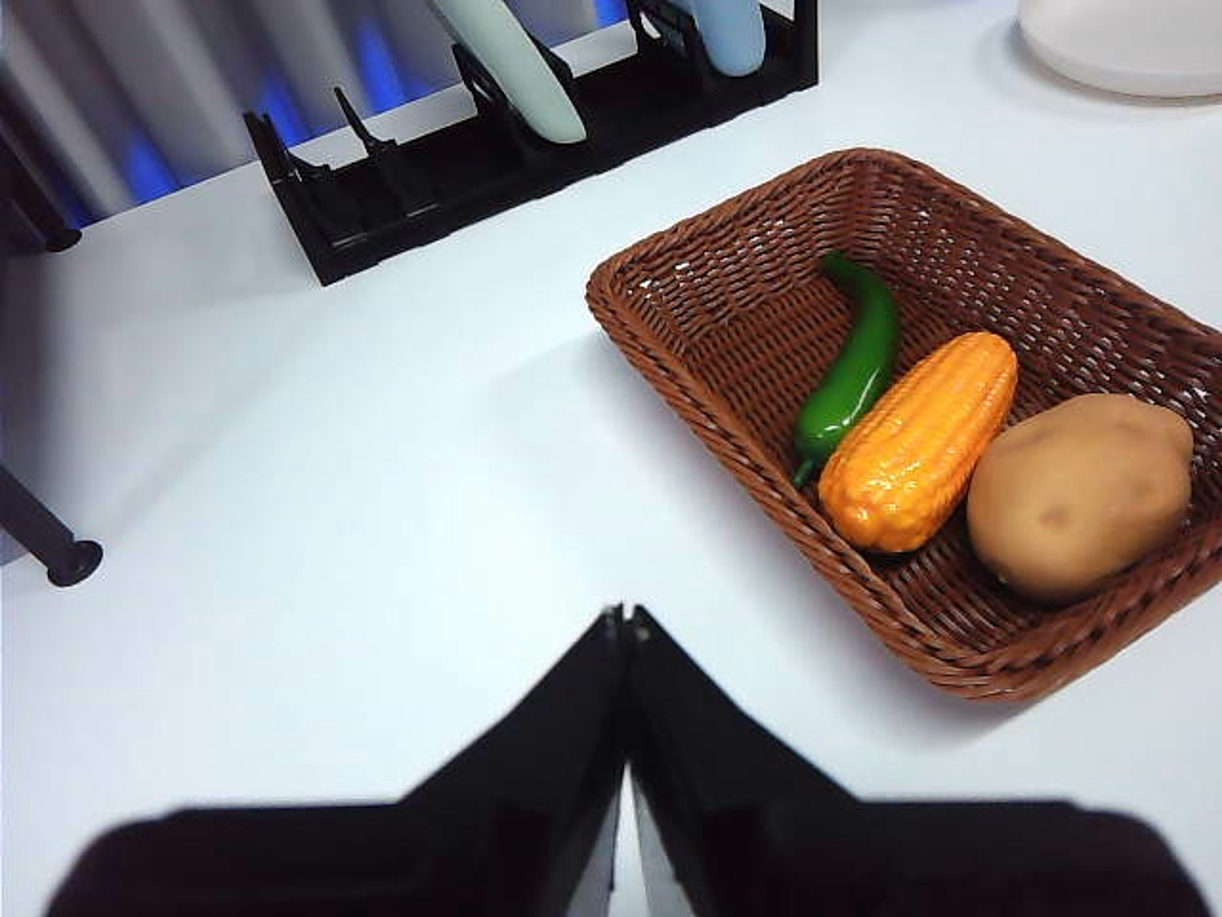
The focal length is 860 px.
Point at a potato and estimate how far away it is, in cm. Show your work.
Pixel: (1083, 488)
Endpoints: (980, 555), (1185, 421)
Span in pixels = √((1185 − 980)² + (555 − 421)²) = 245 px
Actual span ≈ 8.7 cm
Depth = focal length × actual span ÷ span in pixels = 860 × 8.7 ÷ 245 = 30.5 cm
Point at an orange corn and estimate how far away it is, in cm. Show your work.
Pixel: (898, 476)
Endpoints: (877, 404), (969, 473)
Span in pixels = √((969 − 877)² + (473 − 404)²) = 115 px
Actual span ≈ 4.6 cm
Depth = focal length × actual span ÷ span in pixels = 860 × 4.6 ÷ 115 = 34.4 cm
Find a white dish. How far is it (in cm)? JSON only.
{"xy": [1121, 46], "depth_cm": 63.0}
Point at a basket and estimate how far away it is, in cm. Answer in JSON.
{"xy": [718, 306], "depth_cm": 47.8}
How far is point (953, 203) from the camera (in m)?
0.438
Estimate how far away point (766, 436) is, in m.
0.423
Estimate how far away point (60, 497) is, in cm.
49.2
